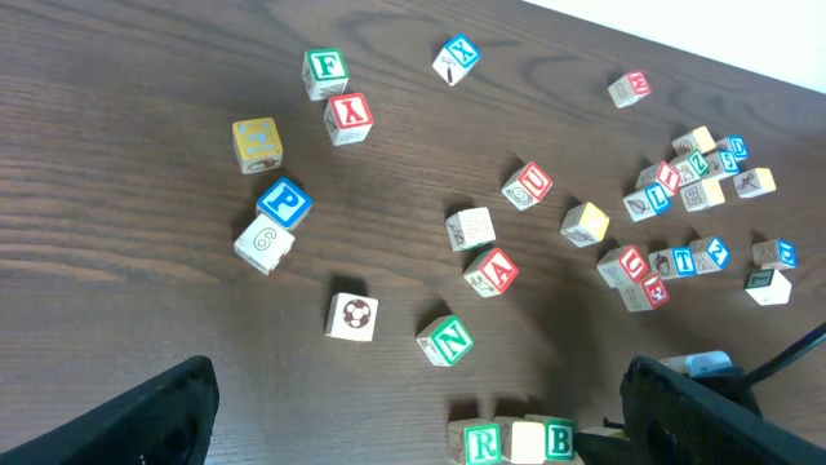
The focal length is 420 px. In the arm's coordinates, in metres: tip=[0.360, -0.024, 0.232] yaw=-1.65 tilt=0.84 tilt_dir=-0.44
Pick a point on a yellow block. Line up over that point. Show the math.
Yellow block: pixel (256, 137)
Where the gripper would land: (293, 372)
Error right in the image ≈ -0.047 m
Error up in the image ≈ 0.166 m
Image right, in the arm's axes = (cos(yaw), sin(yaw)) = (cos(-1.65), sin(-1.65)) = (-0.079, -0.997)
Image up, in the arm's axes = (-sin(yaw), cos(yaw)) = (0.997, -0.079)
Move = error right × image right + error up × image up = -0.047 × (-0.079, -0.997) + 0.166 × (0.997, -0.079) = (0.169, 0.034) m
New position = tip + move = (0.360, -0.024) + (0.169, 0.034) = (0.529, 0.010) m
Distance to move = √(0.169² + 0.034²) = 0.172 m
Already lined up (within 0.02 m)? 0.172 ≥ 0.02, so no
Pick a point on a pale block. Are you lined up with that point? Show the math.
Pale block: pixel (354, 309)
Where the gripper would land: (293, 372)
Error right in the image ≈ 0.036 m
Error up in the image ≈ 0.045 m
Image right, in the arm's axes = (cos(yaw), sin(yaw)) = (cos(-1.65), sin(-1.65)) = (-0.079, -0.997)
Image up, in the arm's axes = (-sin(yaw), cos(yaw)) = (0.997, -0.079)
Move = error right × image right + error up × image up = 0.036 × (-0.079, -0.997) + 0.045 × (0.997, -0.079) = (0.042, -0.039) m
New position = tip + move = (0.360, -0.024) + (0.042, -0.039) = (0.402, -0.063) m
Distance to move = √(0.042² + (-0.039)²) = 0.057 m
Lined up (within 0.02 m)? 0.057 ≥ 0.02, so no
